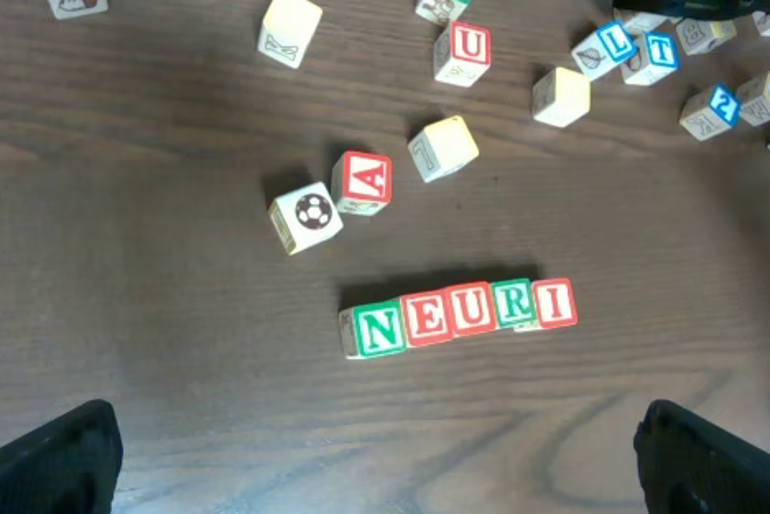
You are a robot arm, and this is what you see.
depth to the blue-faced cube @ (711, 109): 43.5 centimeters.
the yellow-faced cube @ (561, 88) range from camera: 38.5 centimeters.
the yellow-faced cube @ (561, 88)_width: 4.0 centimeters.
